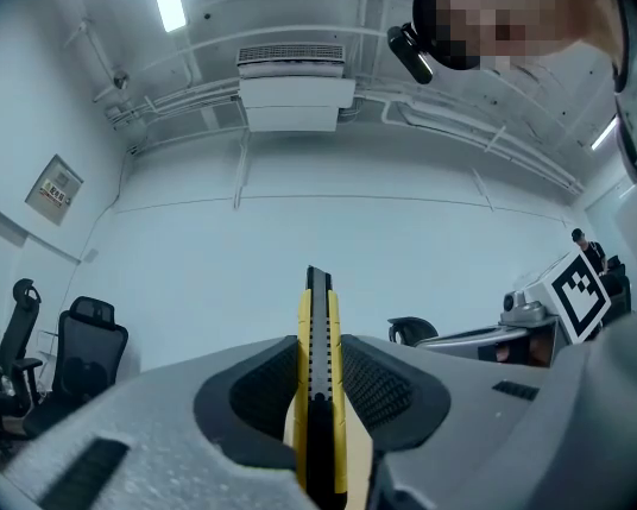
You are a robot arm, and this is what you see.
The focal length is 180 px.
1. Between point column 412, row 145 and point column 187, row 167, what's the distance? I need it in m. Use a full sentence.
Taking depth into account, point column 412, row 145 and point column 187, row 167 are 2.64 m apart.
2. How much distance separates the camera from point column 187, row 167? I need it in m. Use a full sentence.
Measured from the camera, point column 187, row 167 is 1.59 m away.
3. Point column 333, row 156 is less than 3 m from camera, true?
Yes.
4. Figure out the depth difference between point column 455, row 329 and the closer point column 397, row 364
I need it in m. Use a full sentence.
The camera's distance to point column 455, row 329 is greater than its distance to point column 397, row 364 by 0.99 m.
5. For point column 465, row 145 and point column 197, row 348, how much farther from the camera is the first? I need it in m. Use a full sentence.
The front-to-back separation from point column 197, row 348 back to point column 465, row 145 is 0.98 m.
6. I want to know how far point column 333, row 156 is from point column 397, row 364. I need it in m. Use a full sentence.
Measured in 3D, the distance from point column 333, row 156 to point column 397, row 364 is 1.91 m.
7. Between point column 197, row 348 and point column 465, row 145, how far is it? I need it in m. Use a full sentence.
Measured point to point, point column 465, row 145 and point column 197, row 348 are 3.86 m apart.
